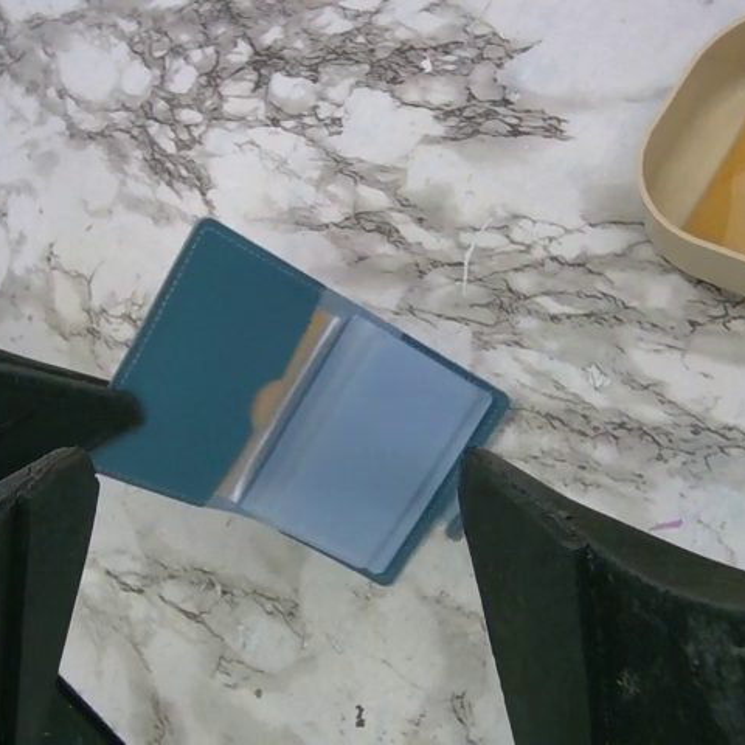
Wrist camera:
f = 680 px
Operator: Compared with the spot now at the image centre, does the tan tray near (722, 272) slip out of the picture later or earlier when the camera turns left?
a) later
b) earlier
Robot: b) earlier
Operator: If the camera had to face the tan tray near (722, 272) squarely, which way would it rotate, right or left?
a) right
b) left
Robot: a) right
